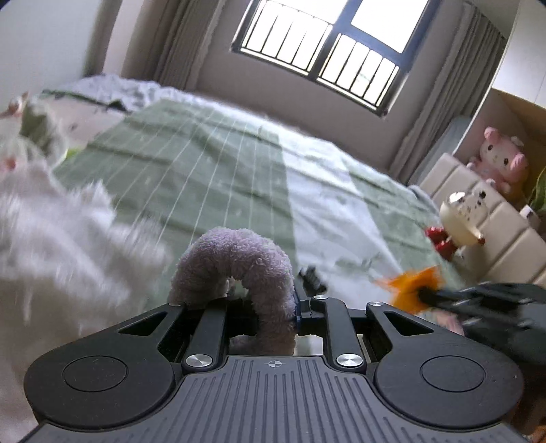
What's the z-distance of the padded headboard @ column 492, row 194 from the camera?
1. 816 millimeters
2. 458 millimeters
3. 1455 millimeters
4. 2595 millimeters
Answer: 1
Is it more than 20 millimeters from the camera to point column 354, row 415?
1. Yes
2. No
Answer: 1
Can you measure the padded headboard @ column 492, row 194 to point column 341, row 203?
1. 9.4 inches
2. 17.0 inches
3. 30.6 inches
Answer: 3
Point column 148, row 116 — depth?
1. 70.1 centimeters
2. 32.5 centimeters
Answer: 1
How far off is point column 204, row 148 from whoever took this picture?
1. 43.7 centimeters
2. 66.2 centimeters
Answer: 2
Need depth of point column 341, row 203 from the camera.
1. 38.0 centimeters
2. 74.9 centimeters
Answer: 2
